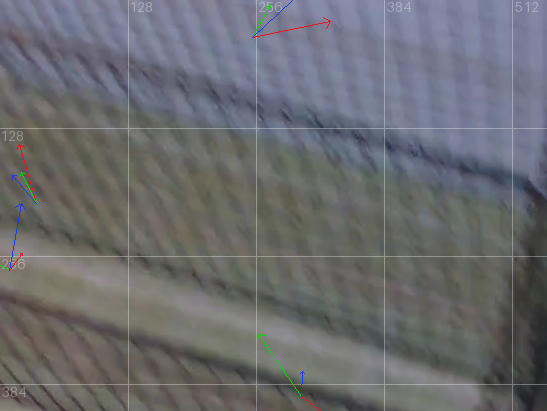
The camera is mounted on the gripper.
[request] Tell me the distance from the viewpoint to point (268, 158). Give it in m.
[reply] around 0.634 metres
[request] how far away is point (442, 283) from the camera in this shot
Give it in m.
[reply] around 0.572 metres
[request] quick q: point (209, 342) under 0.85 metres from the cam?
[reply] yes
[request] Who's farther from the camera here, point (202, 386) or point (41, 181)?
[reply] point (41, 181)
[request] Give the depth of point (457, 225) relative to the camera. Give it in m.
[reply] around 0.586 metres
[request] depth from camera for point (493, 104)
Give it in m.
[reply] around 0.521 metres
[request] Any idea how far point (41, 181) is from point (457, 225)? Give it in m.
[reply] around 0.232 metres
